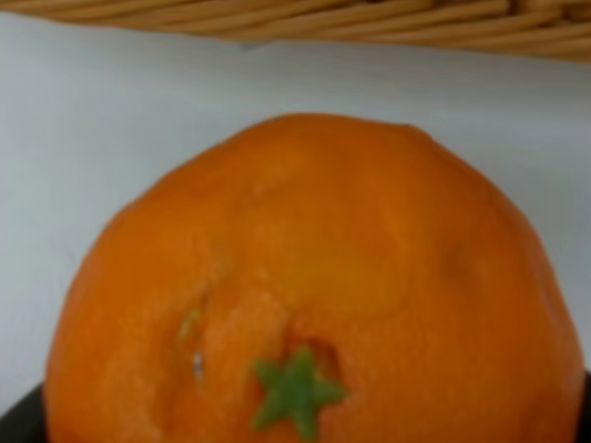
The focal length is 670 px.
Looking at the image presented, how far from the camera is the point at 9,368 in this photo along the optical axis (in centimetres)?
20.2

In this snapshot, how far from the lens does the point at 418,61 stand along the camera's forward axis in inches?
8.32

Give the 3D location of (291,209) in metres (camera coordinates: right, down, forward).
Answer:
(-0.001, -0.001, 0.085)

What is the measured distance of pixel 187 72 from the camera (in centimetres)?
21.3

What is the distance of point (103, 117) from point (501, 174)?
0.124m

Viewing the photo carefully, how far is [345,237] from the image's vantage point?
0.083 meters

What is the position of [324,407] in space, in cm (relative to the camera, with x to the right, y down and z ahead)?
(0.3, 2.2, 7.9)

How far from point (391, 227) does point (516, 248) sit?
0.74 inches

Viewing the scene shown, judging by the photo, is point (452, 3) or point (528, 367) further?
point (452, 3)

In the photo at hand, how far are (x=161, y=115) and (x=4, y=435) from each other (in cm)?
13.5

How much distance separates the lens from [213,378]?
0.263 feet

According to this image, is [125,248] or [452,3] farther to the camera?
[452,3]

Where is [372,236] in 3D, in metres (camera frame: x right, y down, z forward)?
(0.009, 0.002, 0.083)

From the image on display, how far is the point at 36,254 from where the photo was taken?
0.206 meters

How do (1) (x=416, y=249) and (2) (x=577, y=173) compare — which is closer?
(1) (x=416, y=249)

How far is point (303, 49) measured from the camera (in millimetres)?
213

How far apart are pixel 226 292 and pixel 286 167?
1.9 centimetres

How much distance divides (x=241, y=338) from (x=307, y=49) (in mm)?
149

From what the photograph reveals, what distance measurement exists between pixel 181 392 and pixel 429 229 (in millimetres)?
36

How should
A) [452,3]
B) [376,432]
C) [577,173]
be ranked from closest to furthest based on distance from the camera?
[376,432], [452,3], [577,173]

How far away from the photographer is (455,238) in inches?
3.35

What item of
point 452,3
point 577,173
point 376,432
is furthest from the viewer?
point 577,173

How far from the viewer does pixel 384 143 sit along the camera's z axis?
92 millimetres
